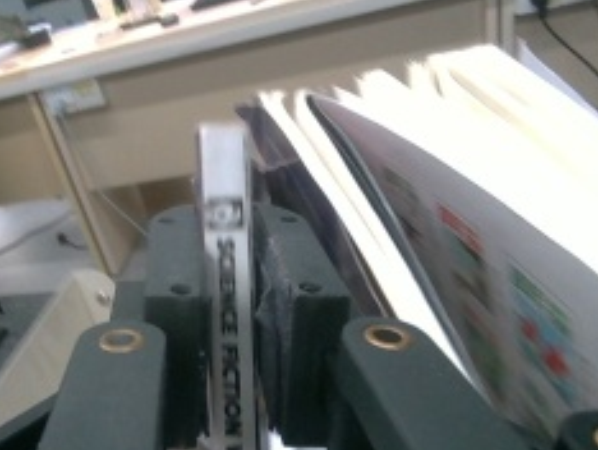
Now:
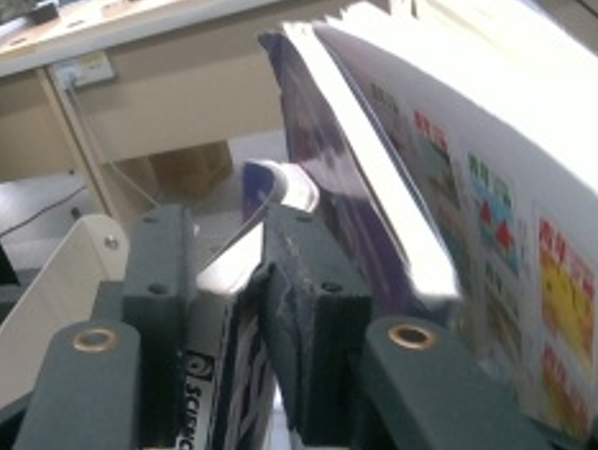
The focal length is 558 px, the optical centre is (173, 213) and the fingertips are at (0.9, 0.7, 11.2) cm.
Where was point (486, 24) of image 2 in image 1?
[521, 110]
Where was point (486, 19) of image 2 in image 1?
[520, 104]
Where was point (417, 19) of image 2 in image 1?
[443, 97]
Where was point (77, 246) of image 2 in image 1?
[68, 301]
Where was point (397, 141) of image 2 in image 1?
[412, 227]
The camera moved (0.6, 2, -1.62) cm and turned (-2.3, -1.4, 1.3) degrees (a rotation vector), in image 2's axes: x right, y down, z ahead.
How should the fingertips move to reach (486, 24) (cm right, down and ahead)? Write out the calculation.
Match in image 1: (521, 110)
Lens distortion: small
Without the rotation = (521, 110) rotated by (2.3, 1.4, -1.3) degrees = (541, 77)
Disparity in x = 541 - 486 = 55 px
Pixels from centre = 541 - 173 = 368 px
Depth = (focal length · move right - pixels from centre · move ahead) / disparity = (558 · 0.6 - 368 · (-1.62)) / 55 = (334.8 - (-596.16)) / 55 = 930.96 / 55 = 16.9 cm
Right of the camera = (x - centre x) · depth / focal length = (486 - 173) · 16.9 / 558 = 9.5 cm
Down from the camera = (y - centre y) · depth / focal length = (24 - 213) · 16.9 / 558 = -5.7 cm
Offset = (right, down, depth) - fingertips = (9.5, -5.7, 16.9) - (0.9, 0.7, 11.2) = (8.6, -6.4, 5.7) cm
Between the fingers? no
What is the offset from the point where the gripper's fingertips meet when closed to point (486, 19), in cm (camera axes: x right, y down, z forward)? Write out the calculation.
Match in image 1: (520, 104)
Lens distortion: small
Without the rotation = (520, 104) rotated by (2.3, 1.4, -1.3) degrees = (540, 70)
Disparity in x = 540 - 486 = 54 px
Pixels from centre = 540 - 173 = 367 px
Depth = (focal length · move right - pixels from centre · move ahead) / disparity = (558 · 0.6 - 367 · (-1.62)) / 54 = (334.8 - (-594.54)) / 54 = 929.34 / 54 = 17.2 cm
Right of the camera ≈ 9.8 cm
Down from the camera ≈ -6.1 cm
Offset = (right, down, depth) - fingertips = (9.8, -6.1, 17.2) - (0.9, 0.7, 11.2) = (8.9, -6.8, 6.0) cm
Between the fingers? no
